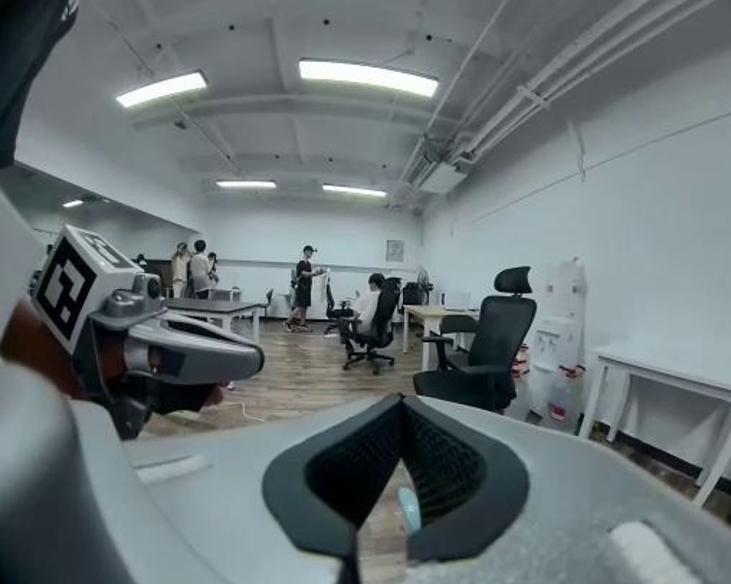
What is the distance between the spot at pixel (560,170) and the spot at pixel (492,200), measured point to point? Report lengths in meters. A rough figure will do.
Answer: 1.08 meters
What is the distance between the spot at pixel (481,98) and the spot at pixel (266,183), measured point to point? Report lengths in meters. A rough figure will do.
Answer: 3.66 meters
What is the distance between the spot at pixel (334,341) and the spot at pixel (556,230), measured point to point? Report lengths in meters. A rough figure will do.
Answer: 3.47 meters
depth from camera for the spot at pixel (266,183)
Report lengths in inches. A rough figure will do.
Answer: 146 inches
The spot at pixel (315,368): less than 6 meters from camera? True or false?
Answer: true
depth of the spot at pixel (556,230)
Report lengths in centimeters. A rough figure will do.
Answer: 146 centimeters
